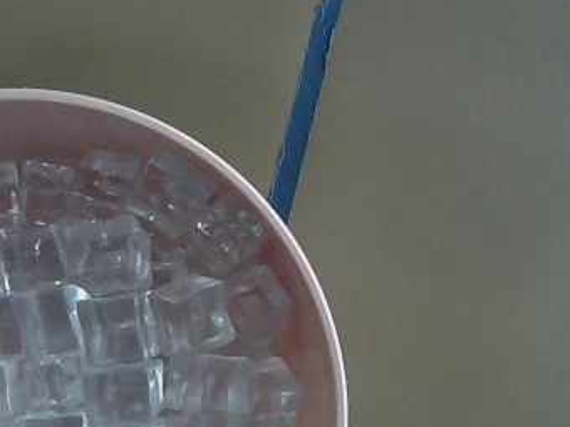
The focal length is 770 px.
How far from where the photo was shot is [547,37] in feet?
1.08

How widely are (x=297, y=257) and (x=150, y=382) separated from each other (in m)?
0.08

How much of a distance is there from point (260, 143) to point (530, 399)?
160 millimetres

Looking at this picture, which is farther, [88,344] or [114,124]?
[88,344]

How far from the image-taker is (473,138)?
0.33 metres

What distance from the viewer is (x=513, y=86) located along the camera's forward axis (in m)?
0.33

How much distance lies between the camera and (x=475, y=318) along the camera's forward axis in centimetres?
32.8

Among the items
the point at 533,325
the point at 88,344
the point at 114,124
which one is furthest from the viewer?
the point at 533,325

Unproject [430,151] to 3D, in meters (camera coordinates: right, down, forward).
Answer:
(0.062, -0.027, 0.331)

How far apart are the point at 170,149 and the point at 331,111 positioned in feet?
0.32

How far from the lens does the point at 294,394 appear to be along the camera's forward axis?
0.29 m

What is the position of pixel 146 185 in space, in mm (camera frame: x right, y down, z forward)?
(-49, -10, 278)

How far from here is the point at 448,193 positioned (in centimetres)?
33.0

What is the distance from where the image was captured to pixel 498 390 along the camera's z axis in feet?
1.07

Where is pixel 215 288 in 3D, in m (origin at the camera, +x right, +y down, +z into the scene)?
(-0.025, 0.027, 0.275)

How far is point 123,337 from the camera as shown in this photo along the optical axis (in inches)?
10.81

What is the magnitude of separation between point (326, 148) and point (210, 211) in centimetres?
8.3

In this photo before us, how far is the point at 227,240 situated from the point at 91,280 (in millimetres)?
51

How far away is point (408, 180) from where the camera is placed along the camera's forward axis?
13.03 inches

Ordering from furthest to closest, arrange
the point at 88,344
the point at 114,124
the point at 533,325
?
the point at 533,325, the point at 88,344, the point at 114,124

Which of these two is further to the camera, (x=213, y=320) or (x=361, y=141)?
(x=361, y=141)

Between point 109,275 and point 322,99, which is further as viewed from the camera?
point 322,99

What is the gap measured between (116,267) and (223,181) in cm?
5.5
